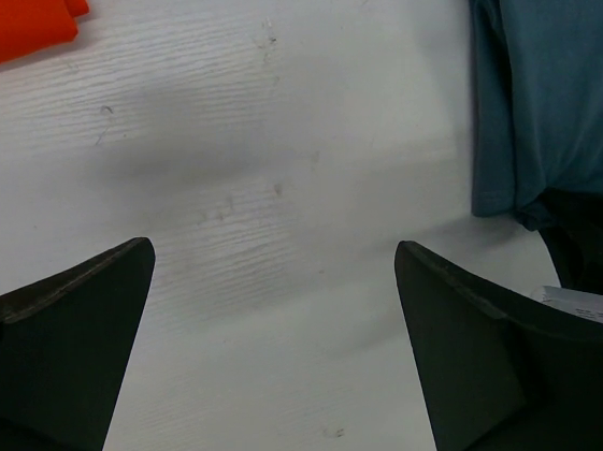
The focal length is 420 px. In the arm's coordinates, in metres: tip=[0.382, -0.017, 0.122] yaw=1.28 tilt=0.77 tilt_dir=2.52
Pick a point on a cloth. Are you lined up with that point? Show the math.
Cloth: pixel (17, 2)
Spot straight below the gripper: (228, 202)
Offset right in the picture ~ -0.091 m
Offset up in the picture ~ 0.094 m
Picture right, in the arm's axes = (cos(yaw), sin(yaw)) = (cos(1.28), sin(1.28)) = (0.287, 0.958)
Picture up, in the arm's axes = (-sin(yaw), cos(yaw)) = (-0.958, 0.287)
Move = offset right * picture right + offset up * picture up = -0.091 * (0.287, 0.958) + 0.094 * (-0.958, 0.287) = (-0.116, -0.060) m
Target = tip + move = (0.382, -0.017) + (-0.116, -0.060) = (0.266, -0.077) m
Distance to move = sqrt((-0.116)**2 + (-0.060)**2) = 0.131 m
Lined up (within 0.02 m)? 0.131 >= 0.02, so no
